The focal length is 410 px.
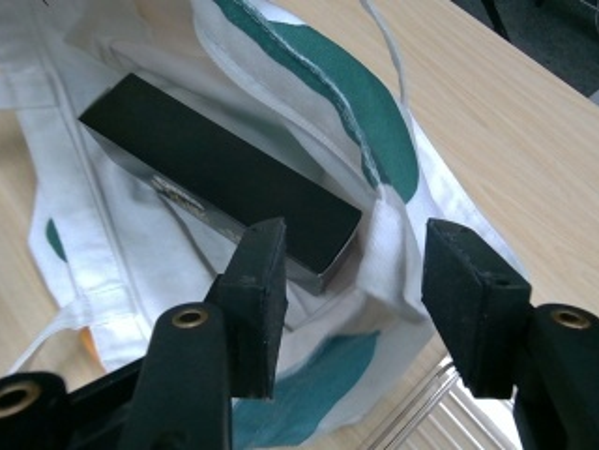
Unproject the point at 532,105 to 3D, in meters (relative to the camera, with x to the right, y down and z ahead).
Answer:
(0.224, -0.114, 0.376)

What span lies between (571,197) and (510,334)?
0.326 m

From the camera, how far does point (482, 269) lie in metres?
0.074

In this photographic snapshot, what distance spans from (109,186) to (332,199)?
0.547 feet

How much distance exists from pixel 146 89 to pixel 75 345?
0.171m

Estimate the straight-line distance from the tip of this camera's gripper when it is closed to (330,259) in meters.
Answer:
0.120

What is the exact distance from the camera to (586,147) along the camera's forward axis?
356 mm

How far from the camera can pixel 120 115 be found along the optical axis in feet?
0.878

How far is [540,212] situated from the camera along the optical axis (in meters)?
0.322

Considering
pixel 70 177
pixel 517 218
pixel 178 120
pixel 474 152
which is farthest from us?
pixel 474 152

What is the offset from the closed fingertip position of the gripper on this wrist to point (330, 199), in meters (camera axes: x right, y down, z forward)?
(0.004, -0.022, 0.136)

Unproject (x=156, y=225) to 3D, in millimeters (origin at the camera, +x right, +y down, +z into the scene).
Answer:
(-95, 1, 278)

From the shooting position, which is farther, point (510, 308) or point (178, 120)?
point (178, 120)

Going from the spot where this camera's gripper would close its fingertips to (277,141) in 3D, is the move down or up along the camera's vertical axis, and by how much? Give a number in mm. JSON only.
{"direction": "up", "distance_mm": 69}

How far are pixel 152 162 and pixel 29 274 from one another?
11.8 cm

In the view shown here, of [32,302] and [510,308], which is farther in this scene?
[32,302]

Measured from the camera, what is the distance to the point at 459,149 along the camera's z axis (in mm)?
349

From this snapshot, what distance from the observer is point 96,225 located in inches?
11.07

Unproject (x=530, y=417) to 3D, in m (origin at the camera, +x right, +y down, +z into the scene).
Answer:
(0.038, 0.032, 0.065)

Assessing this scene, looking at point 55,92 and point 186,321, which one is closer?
point 186,321

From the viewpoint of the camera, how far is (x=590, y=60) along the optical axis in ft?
4.397

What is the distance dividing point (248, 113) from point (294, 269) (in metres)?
0.129

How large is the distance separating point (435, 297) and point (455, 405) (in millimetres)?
199

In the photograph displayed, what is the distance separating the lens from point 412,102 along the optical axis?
14.55 inches

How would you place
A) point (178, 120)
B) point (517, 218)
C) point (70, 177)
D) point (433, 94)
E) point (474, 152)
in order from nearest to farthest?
point (178, 120) < point (70, 177) < point (517, 218) < point (474, 152) < point (433, 94)

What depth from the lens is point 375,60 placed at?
390 mm

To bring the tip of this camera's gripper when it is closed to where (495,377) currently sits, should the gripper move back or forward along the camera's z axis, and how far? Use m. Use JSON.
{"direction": "back", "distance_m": 0.038}
